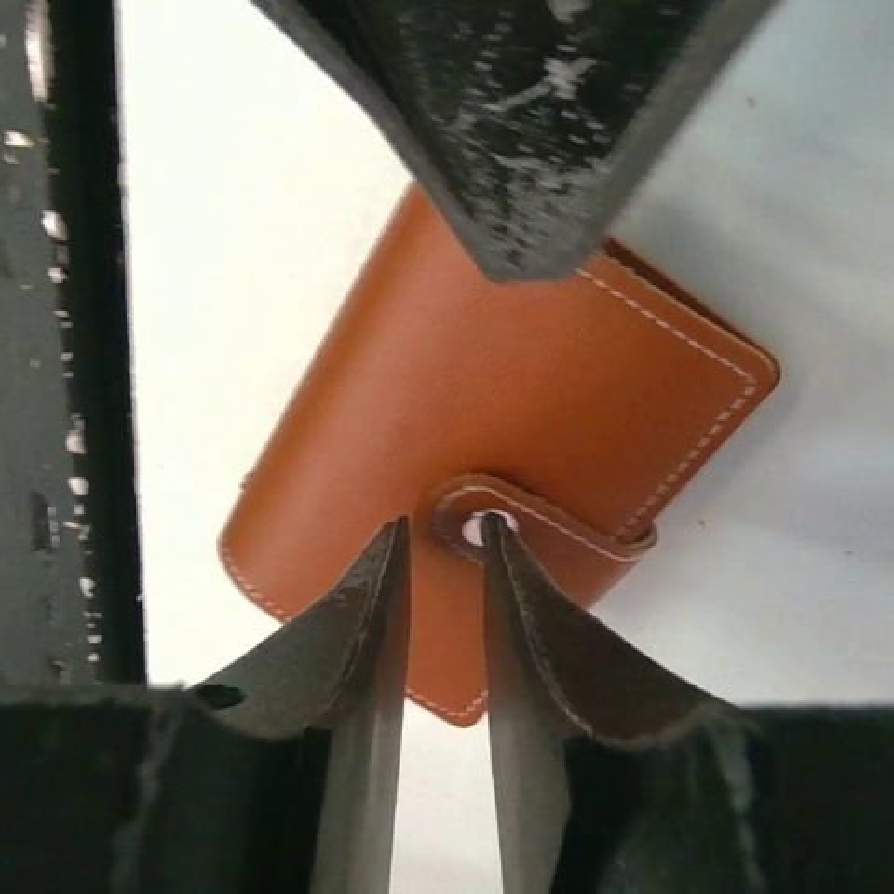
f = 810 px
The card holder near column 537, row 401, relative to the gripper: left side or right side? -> Right
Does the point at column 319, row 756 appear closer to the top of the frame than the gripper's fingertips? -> No
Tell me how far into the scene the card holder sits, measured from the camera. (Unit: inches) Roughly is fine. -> 5 inches
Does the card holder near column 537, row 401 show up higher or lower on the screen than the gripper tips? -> Higher
